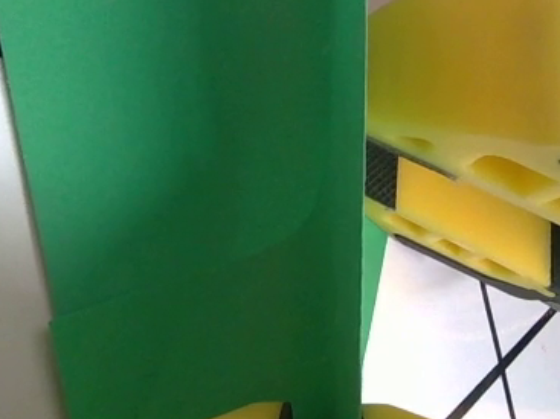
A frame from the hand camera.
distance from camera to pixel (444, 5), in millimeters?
It's 83mm away.
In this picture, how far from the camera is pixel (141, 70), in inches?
About 4.0in.
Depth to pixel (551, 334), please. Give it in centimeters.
I'd say 23.4cm.
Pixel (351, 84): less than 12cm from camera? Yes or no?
yes
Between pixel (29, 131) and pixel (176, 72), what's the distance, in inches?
Close to 1.1in.
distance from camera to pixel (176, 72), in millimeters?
Depth: 106mm.
